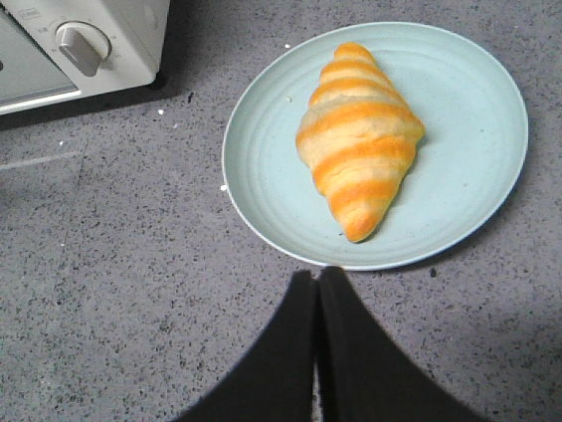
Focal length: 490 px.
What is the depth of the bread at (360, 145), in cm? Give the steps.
Actual size ≈ 7.6 cm
Edge pixels: (304, 116), (407, 169)
Size in pixels = √((407 − 304)² + (169 − 116)²) = 116 px
Distance from the camera = focal length × actual size / size in pixels = 490 × 7.6 / 116 = 32.1 cm
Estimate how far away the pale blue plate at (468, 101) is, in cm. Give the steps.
Actual size ≈ 19.7 cm
Edge pixels: (226, 183), (524, 108)
Size in pixels = √((524 − 226)² + (183 − 108)²) = 307 px
Distance from the camera = focal length × actual size / size in pixels = 490 × 19.7 / 307 = 31.4 cm
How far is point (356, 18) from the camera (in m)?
0.435
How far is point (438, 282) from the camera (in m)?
0.286
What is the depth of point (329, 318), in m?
0.088
